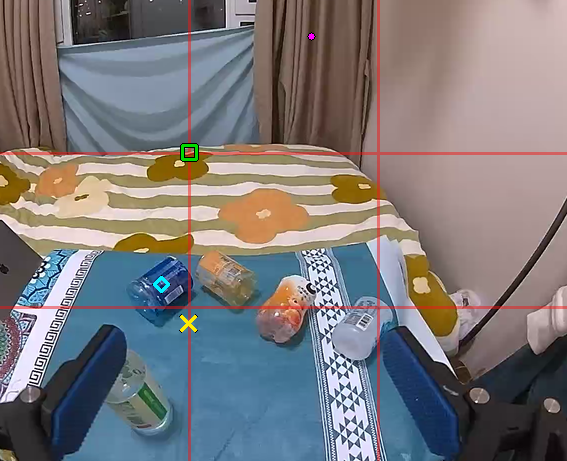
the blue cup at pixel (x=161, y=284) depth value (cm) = 40
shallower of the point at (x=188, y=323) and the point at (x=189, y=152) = point at (x=188, y=323)
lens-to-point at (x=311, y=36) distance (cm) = 128
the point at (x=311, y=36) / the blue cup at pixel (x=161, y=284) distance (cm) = 138
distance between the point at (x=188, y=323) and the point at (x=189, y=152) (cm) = 102
